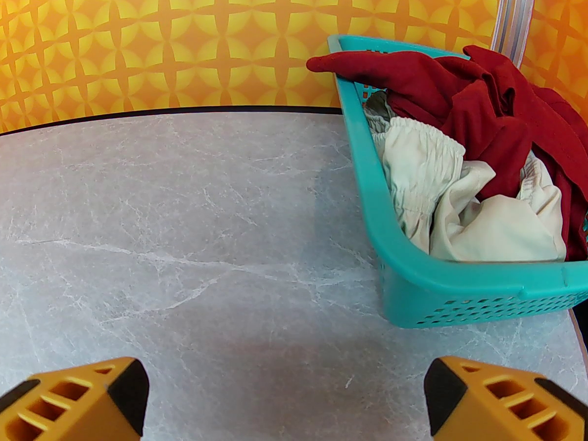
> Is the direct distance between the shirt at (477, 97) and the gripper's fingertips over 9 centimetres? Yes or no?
yes
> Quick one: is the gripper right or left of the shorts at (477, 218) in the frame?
left
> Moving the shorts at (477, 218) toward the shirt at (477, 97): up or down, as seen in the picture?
up
